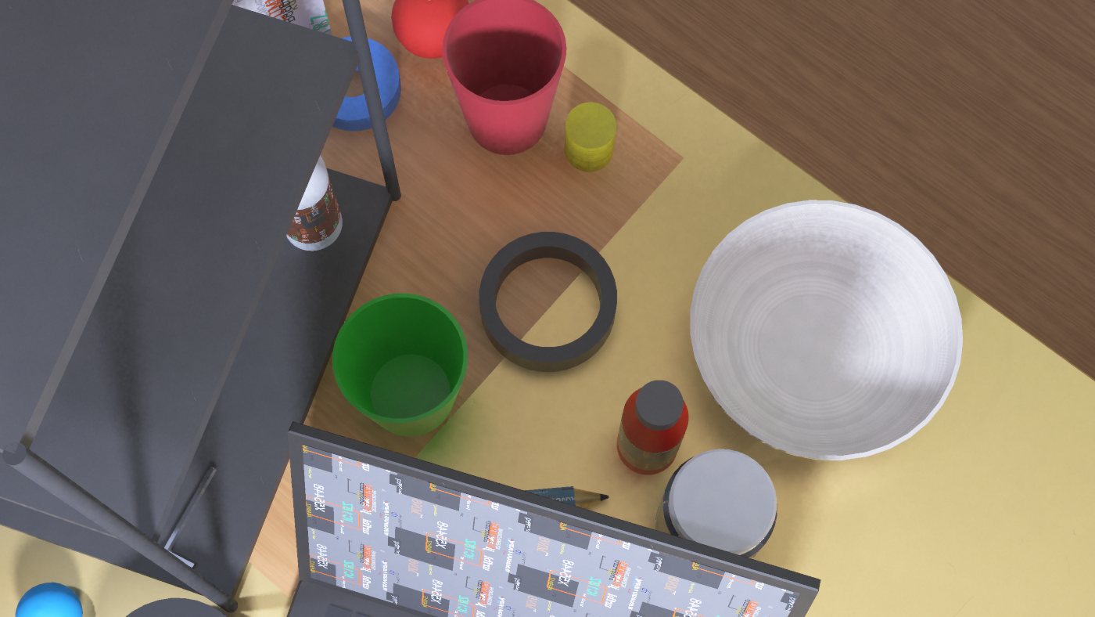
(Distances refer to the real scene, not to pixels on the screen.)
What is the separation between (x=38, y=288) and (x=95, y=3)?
133mm

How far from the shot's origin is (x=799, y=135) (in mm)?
2172

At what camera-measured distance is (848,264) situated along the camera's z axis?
1.104m

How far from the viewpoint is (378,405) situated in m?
1.077

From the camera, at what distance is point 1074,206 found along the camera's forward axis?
2140mm

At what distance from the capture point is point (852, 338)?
1.096m

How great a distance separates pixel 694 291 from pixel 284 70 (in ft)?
1.068

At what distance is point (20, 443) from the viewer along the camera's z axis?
0.607m

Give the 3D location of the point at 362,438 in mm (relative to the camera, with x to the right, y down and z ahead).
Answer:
(-131, 92, 1073)

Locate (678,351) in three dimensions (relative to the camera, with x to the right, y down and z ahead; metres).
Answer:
(0.094, 0.031, 1.096)

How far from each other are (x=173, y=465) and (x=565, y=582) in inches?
9.80

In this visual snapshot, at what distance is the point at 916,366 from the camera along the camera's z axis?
1.075 metres

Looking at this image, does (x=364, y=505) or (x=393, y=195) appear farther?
(x=393, y=195)

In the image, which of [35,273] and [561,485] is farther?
[561,485]

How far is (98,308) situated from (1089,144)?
66.31 inches

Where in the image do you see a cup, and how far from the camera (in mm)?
(401,362), 1087 mm

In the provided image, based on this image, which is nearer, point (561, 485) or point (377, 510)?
point (377, 510)

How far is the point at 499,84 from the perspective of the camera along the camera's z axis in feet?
3.795
